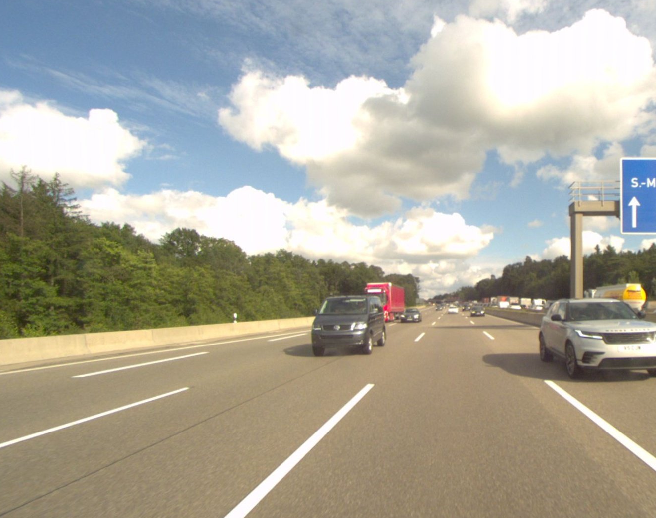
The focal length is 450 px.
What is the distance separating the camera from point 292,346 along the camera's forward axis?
20.7m

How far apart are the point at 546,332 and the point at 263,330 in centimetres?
2426

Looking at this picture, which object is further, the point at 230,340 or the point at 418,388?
the point at 230,340

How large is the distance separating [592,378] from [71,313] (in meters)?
58.9

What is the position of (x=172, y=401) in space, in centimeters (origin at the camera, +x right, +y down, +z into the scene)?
(-271, 272, 932)

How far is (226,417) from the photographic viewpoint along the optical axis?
7598 millimetres

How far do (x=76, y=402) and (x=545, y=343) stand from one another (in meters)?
10.1

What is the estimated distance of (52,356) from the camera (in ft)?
58.2

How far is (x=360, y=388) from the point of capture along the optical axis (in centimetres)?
917

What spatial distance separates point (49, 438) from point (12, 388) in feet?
21.1

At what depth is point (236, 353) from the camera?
61.3 ft

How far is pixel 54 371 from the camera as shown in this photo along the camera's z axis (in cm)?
1598

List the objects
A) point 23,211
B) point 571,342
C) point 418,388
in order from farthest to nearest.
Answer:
point 23,211, point 571,342, point 418,388

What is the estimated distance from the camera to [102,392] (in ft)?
36.2

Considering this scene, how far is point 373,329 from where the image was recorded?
15453 mm

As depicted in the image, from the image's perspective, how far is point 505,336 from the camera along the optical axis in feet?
67.6

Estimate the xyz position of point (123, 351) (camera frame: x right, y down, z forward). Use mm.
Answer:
(-7554, 3818, 20464)

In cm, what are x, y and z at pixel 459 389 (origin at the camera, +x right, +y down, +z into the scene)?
(259, 255, 832)

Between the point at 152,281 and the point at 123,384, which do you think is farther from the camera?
the point at 152,281

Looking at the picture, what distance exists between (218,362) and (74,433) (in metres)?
8.47

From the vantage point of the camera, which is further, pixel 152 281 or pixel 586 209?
pixel 152 281

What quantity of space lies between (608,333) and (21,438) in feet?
35.9

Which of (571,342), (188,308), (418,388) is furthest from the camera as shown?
(188,308)
